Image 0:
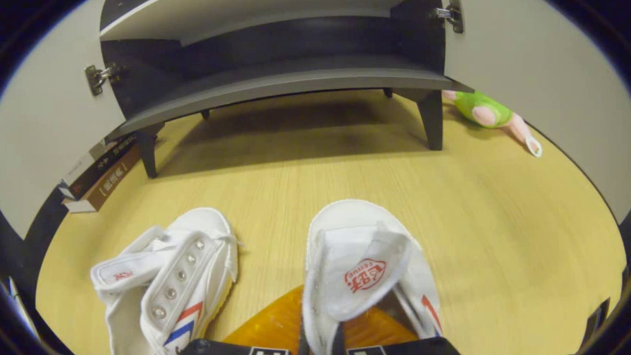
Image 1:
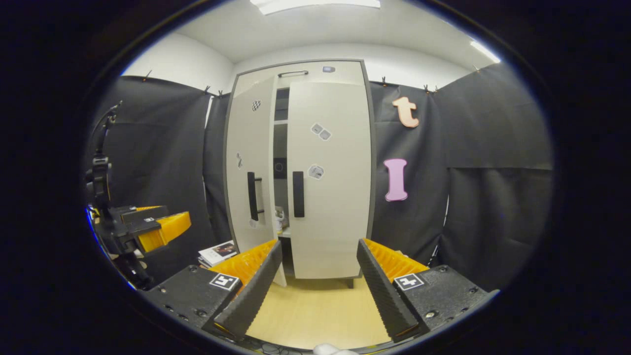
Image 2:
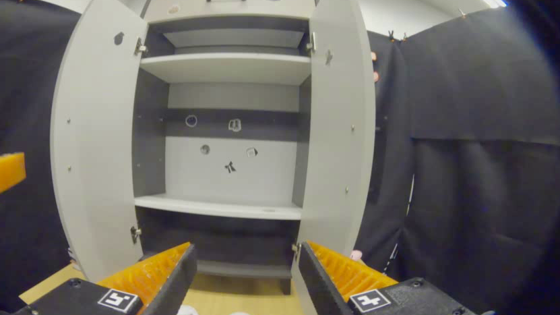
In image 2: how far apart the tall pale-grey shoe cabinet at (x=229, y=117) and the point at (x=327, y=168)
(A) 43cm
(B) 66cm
A
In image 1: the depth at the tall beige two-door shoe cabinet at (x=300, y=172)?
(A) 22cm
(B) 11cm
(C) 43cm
C
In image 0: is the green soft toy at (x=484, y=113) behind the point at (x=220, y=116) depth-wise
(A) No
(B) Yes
A
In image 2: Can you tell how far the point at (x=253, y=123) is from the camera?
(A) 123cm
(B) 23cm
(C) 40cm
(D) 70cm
D
